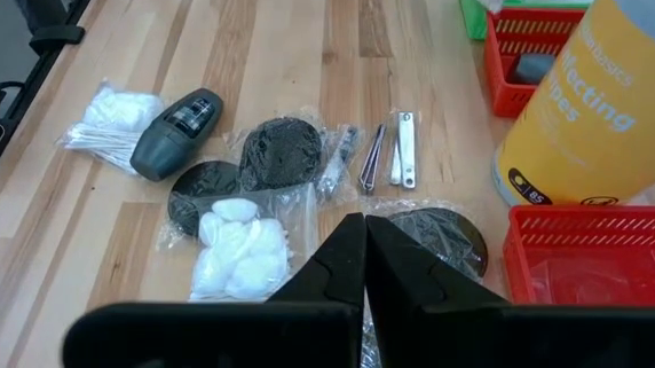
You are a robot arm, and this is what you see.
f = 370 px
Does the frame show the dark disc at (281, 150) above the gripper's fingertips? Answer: Yes.
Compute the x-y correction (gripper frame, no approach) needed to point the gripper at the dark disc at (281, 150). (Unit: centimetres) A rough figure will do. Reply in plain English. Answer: Aligning the claw with the dark disc at (281, 150) in the gripper's frame takes 6 centimetres left and 5 centimetres down.
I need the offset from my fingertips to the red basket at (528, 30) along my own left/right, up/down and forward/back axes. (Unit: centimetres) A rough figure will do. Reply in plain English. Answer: 20 centimetres right, 5 centimetres up and 33 centimetres forward to reach the red basket at (528, 30).
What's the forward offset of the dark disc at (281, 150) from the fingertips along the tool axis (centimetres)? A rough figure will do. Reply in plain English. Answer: About 23 centimetres.
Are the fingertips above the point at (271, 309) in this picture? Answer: Yes.
